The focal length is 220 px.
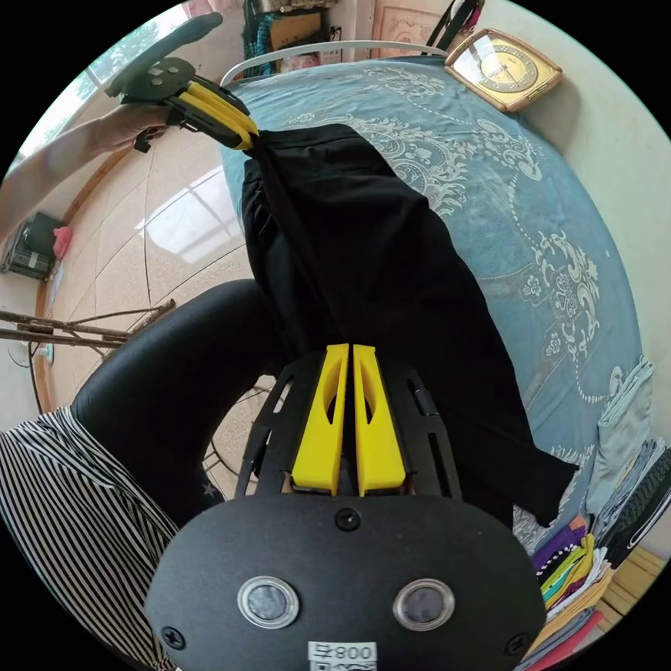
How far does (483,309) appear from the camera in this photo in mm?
286

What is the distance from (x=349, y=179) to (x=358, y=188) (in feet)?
0.103

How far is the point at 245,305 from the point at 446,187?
1.441 ft

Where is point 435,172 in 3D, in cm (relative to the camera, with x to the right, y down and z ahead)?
(19.9, -34.4, 35.2)

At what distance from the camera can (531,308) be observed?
30.5 centimetres

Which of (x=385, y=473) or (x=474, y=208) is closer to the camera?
(x=385, y=473)

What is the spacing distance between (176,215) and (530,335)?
6.743 feet

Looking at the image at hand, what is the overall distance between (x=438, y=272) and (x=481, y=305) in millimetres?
84

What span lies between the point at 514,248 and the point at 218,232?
1.503 metres

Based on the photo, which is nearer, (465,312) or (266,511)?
(266,511)

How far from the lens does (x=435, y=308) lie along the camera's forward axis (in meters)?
0.294

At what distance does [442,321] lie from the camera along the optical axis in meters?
0.292

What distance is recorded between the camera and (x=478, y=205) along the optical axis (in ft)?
1.109

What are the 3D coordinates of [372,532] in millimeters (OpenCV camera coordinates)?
(8, 46, 37)

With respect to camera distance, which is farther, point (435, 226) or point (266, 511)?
point (435, 226)

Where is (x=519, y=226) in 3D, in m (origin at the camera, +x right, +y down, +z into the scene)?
(0.380, -0.242, 0.325)

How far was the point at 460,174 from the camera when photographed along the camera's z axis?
349mm

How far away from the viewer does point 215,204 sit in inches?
49.59

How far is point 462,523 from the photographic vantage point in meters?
0.036

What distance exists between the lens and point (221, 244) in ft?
3.942

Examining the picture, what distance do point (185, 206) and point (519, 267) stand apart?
197.2 centimetres
